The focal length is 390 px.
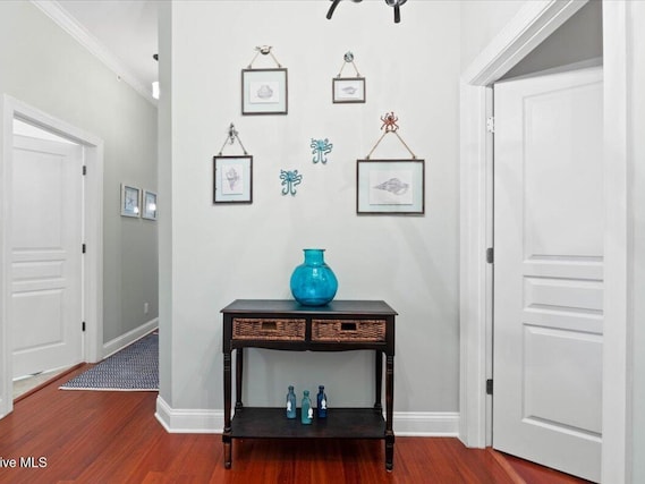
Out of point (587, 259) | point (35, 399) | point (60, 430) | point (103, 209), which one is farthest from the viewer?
point (103, 209)

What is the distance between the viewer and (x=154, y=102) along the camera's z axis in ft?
15.2

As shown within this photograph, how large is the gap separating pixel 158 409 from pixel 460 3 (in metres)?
3.11

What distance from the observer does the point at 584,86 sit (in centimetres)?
191

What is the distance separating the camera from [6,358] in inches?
96.1

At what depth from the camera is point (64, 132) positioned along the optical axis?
3.01m

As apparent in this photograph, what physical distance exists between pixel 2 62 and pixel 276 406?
277 centimetres

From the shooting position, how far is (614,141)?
46.2 inches

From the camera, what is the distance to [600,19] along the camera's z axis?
1.93 m

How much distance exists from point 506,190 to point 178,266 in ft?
6.22

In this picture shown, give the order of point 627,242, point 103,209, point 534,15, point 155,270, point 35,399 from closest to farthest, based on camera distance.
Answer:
point 627,242, point 534,15, point 35,399, point 103,209, point 155,270

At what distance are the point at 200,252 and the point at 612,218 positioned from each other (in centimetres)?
194

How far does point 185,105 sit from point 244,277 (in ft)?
3.56

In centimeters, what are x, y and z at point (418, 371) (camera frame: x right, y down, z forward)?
(57, 77, 233)

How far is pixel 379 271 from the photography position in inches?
91.6

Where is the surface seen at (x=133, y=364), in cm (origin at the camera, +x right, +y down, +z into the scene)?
(-171, 110, 342)

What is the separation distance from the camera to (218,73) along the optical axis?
231 cm

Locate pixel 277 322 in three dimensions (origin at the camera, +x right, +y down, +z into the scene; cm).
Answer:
(-23, 41, 195)

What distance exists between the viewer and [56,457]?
6.43 feet

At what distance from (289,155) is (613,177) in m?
1.59

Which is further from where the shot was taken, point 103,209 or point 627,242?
point 103,209

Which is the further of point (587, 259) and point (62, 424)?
point (62, 424)

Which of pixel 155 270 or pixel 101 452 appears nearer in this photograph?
pixel 101 452
